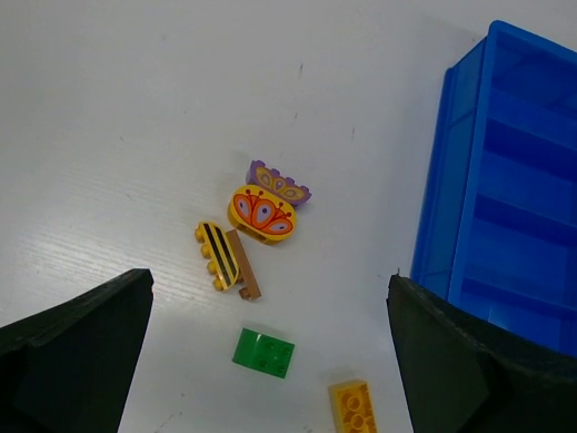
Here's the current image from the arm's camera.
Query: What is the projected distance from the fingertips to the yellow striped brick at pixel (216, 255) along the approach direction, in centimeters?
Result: The yellow striped brick at pixel (216, 255): 14.3 centimeters.
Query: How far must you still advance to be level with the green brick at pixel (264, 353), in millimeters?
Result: 81 millimeters.
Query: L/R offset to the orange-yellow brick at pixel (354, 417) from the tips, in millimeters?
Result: Roughly 68 millimeters right for the orange-yellow brick at pixel (354, 417).
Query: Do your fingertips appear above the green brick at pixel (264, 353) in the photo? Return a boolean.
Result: True.
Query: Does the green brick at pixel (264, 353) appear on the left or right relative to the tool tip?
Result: left
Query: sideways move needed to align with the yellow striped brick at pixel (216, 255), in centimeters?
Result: I'd say 5.4 centimeters left.
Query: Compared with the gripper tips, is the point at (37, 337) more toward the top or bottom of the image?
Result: The point at (37, 337) is nearer the bottom of the image than the gripper tips.
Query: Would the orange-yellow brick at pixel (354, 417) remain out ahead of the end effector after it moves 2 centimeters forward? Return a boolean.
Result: true
